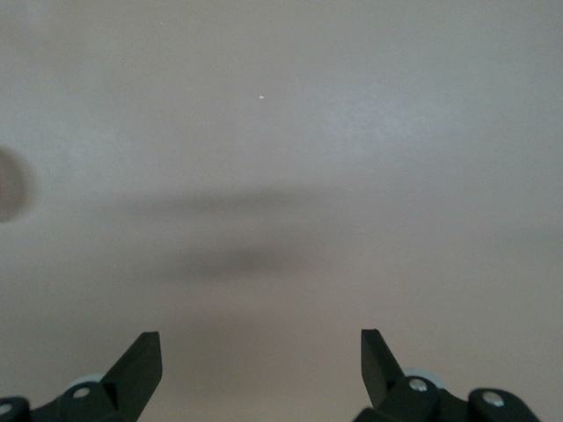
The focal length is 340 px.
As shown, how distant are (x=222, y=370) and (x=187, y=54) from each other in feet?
1.59

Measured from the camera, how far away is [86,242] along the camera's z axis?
1.757 ft

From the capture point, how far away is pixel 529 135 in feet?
1.47

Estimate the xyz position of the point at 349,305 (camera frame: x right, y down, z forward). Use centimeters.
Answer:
(9.9, 14.1, 51.3)

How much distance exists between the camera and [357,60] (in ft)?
1.48

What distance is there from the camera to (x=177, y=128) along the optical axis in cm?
48.9

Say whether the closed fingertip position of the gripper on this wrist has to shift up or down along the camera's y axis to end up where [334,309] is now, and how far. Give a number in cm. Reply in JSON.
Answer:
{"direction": "down", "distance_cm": 8.7}

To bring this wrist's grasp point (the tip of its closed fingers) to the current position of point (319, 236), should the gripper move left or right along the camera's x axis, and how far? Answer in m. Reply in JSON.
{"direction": "right", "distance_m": 0.063}

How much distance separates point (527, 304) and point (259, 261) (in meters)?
0.39

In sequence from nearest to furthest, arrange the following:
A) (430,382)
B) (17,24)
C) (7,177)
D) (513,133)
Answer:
(430,382) < (513,133) < (17,24) < (7,177)

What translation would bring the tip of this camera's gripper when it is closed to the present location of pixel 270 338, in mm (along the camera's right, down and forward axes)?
(-10, 138, 371)

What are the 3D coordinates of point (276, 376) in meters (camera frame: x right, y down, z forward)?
(-0.011, 0.265, 0.546)

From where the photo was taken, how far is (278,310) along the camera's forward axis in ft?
1.72

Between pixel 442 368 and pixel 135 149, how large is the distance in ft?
1.87

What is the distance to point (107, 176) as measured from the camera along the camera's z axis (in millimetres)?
512

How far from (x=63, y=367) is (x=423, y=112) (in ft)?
2.32

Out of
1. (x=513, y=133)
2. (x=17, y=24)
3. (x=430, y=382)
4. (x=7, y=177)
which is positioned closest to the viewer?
(x=430, y=382)

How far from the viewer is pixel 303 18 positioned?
44.8cm

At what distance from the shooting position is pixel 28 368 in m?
0.59

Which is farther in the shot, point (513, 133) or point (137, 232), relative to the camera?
point (137, 232)

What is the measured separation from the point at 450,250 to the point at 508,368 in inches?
8.20

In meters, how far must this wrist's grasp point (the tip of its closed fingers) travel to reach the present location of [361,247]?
0.35

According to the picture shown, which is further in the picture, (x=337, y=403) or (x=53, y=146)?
(x=337, y=403)

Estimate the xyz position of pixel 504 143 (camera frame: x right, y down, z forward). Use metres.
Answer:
(0.295, -0.092, 0.452)

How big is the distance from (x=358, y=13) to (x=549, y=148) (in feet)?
1.01

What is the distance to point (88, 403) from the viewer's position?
0.10 metres

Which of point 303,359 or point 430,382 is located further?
point 303,359
